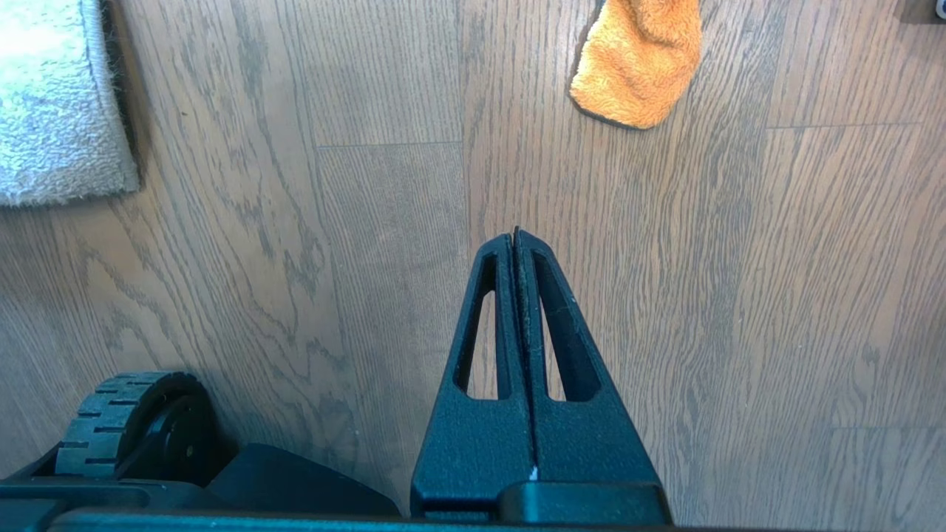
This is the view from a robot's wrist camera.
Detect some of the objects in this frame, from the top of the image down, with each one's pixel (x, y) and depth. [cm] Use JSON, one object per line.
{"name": "orange cloth", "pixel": [638, 58], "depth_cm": 34.7}
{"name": "gray rug", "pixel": [63, 138], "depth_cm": 38.9}

